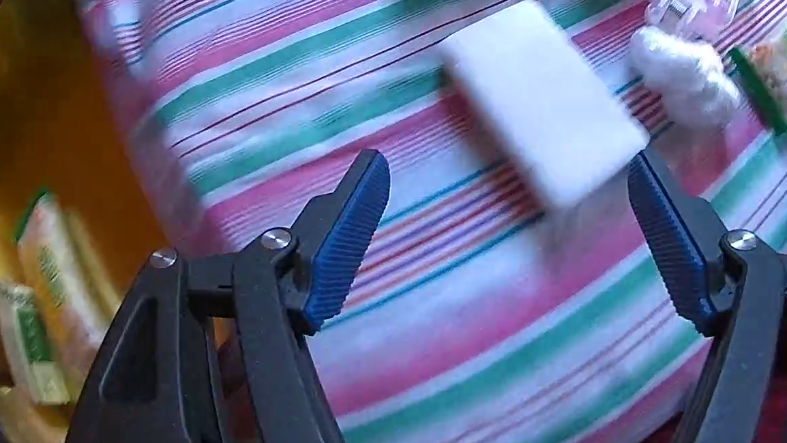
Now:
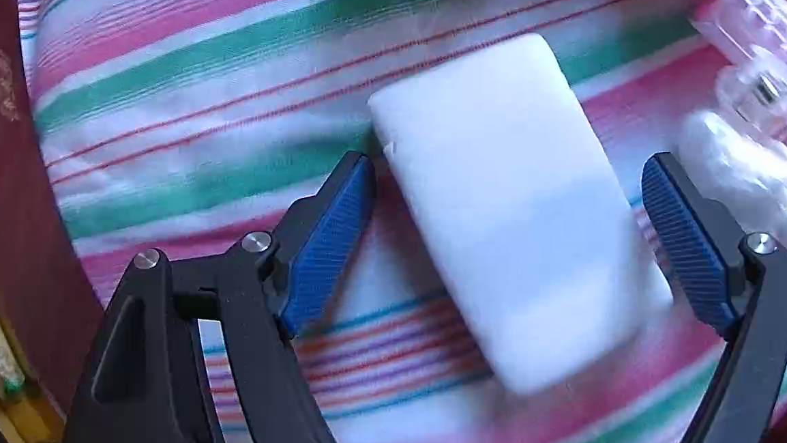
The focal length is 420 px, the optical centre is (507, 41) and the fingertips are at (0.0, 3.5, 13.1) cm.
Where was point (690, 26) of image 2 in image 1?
out of view
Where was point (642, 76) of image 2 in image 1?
[603, 21]
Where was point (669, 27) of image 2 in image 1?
out of view
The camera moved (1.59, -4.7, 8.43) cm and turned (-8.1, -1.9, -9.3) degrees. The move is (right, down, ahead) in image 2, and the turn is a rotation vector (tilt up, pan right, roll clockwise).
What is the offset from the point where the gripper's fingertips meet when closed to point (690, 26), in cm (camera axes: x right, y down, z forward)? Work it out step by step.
Match in image 1: out of view, so can't triangulate
Depth by eye ≈ 16.3 cm
Right of the camera ≈ 7.6 cm
Down from the camera ≈ -0.6 cm
Offset = (right, down, depth) - fingertips = (7.6, -0.6, 16.3) - (0.0, 3.5, 13.1) = (7.6, -4.1, 3.2) cm
Would the fingertips close on that exact spot? no
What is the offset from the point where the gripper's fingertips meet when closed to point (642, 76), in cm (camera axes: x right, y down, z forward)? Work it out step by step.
Match in image 1: (603, 21)
Lens distortion: small
With the camera's turn undone = (603, 21) rotated by (8.1, 1.9, 9.3) degrees = (626, -22)
Shift in y = -22 - 76 = -98 px
Pixels from centre = -22 - 41 = -63 px
Depth = (focal length * move down - pixels from centre * move ahead) / shift = (420 * (-4.7) - (-63) * 8.43) / (-98) = (-1974 - (-531.09)) / (-98) = -1442.91 / (-98) = 14.7 cm
Right of the camera ≈ 4.9 cm
Down from the camera ≈ 1.3 cm
Offset = (right, down, depth) - fingertips = (4.9, 1.3, 14.7) - (0.0, 3.5, 13.1) = (4.9, -2.2, 1.6) cm
Would the fingertips close on that exact spot? no
